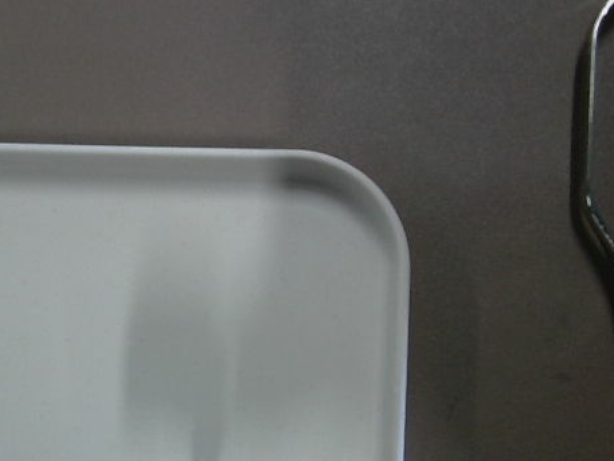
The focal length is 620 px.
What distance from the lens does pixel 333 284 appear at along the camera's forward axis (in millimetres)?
191

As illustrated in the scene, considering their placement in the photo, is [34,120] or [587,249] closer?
[587,249]

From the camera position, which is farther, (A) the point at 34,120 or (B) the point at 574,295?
(A) the point at 34,120

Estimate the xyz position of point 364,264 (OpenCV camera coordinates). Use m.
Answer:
(0.018, 0.010, 0.190)

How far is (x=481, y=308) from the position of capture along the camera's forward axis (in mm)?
186

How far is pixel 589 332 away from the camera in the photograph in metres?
0.183

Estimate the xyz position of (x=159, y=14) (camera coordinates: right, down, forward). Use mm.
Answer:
(-49, -72, 206)

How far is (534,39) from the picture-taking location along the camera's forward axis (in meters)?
0.192

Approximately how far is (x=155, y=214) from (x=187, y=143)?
0.083 feet

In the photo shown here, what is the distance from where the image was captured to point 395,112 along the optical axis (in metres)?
0.194

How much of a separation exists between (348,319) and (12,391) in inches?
4.39

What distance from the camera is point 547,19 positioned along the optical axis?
0.192 m

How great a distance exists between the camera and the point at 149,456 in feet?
0.628

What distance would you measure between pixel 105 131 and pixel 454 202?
0.378 feet

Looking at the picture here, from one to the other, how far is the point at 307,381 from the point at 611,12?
0.144 metres

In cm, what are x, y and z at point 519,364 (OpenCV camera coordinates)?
(6.1, 3.9, 18.4)

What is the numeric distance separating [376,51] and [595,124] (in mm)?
69

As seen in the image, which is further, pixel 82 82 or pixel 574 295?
pixel 82 82

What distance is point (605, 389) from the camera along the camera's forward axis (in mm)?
181

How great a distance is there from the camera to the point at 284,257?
0.633 ft

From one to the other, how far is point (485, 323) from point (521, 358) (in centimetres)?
1.4
